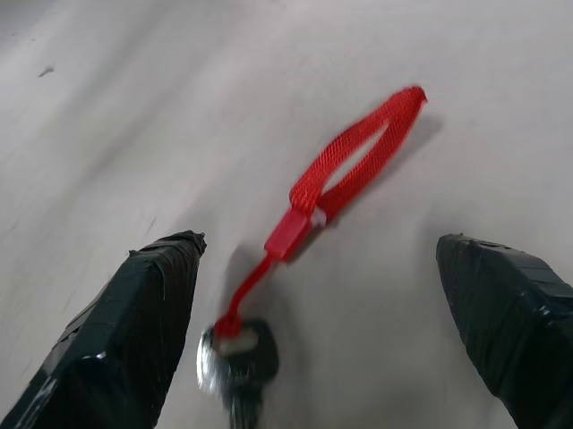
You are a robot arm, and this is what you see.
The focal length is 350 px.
> Point to a red keychain.
(334, 197)
